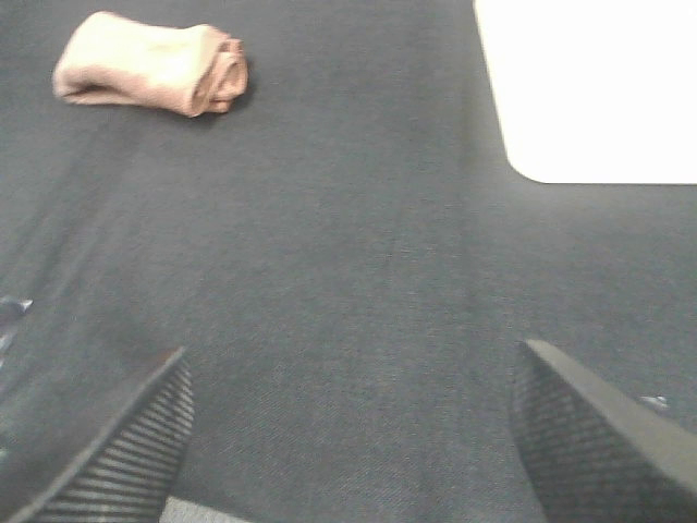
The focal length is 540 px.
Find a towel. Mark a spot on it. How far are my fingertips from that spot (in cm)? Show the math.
Where the fingertips would meet: at (349, 384), depth ≈ 12.0 cm
Towel: at (187, 71), depth ≈ 48.2 cm
Forward = object depth − fingertip depth = 48.2 − 12.0 = 36.2 cm
Right of the fingertips ≈ -14.2 cm
Down from the fingertips ≈ -18.2 cm
Straight-line distance = √(forward² + right² + down²) = √(36.2² + (-14.2)² + (-18.2)²) = 42.9 cm
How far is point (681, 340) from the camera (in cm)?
36.0
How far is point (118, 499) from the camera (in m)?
0.085
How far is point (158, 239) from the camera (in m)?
0.415
